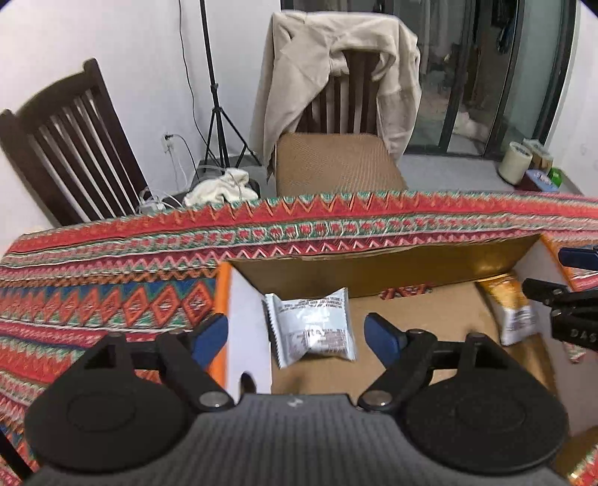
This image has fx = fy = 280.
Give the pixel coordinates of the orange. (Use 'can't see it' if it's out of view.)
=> can't see it
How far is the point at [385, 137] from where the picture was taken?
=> The depth is 0.910 m.
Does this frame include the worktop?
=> yes
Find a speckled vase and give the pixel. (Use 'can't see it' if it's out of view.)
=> can't see it
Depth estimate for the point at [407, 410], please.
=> Roughly 0.053 m from the viewpoint.
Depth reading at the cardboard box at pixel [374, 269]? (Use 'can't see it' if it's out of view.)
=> It's 0.225 m away.
